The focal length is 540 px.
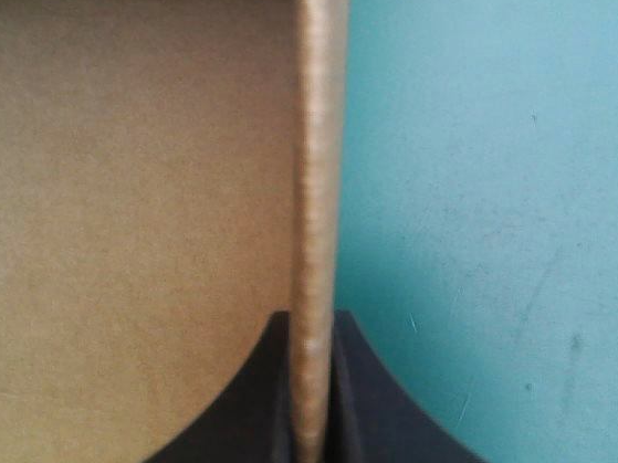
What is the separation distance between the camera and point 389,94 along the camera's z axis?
398mm

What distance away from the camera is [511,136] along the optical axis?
36.7 centimetres

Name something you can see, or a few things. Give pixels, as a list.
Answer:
- wall [309, 134]

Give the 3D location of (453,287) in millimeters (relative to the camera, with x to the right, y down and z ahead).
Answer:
(94, 36, 358)

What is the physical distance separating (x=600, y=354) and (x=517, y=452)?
0.07m

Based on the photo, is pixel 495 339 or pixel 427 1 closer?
pixel 495 339

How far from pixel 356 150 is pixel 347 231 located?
0.06 metres

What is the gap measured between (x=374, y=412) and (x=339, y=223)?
0.31m

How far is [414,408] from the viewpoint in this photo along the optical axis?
8.2 centimetres

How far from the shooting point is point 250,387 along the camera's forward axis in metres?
0.09

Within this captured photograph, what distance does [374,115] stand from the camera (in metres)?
0.40

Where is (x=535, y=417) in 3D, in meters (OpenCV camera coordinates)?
(0.133, 0.109, 0.330)

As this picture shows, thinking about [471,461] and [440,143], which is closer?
[471,461]

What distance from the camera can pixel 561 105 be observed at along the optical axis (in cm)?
36.2

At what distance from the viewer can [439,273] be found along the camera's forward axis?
1.188 ft

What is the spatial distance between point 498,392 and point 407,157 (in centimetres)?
16.3

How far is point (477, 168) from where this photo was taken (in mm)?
369

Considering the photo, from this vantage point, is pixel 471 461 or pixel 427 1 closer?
pixel 471 461
